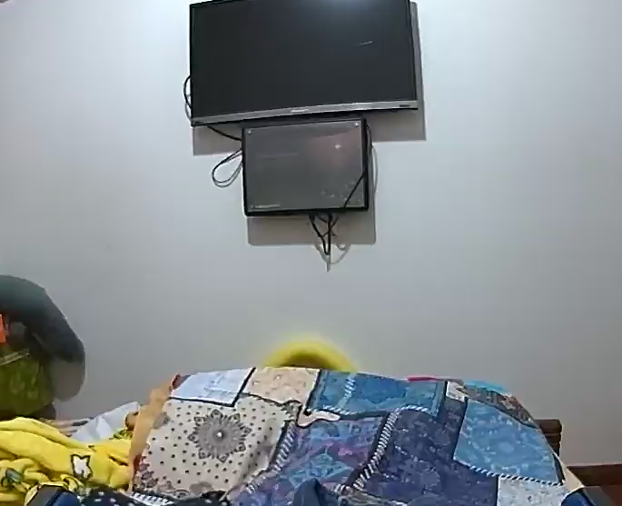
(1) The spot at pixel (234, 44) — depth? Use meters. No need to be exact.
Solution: 1.7
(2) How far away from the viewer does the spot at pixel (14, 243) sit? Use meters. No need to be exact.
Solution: 2.0
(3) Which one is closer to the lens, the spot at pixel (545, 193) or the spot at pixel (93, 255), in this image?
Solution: spot at pixel (545, 193)
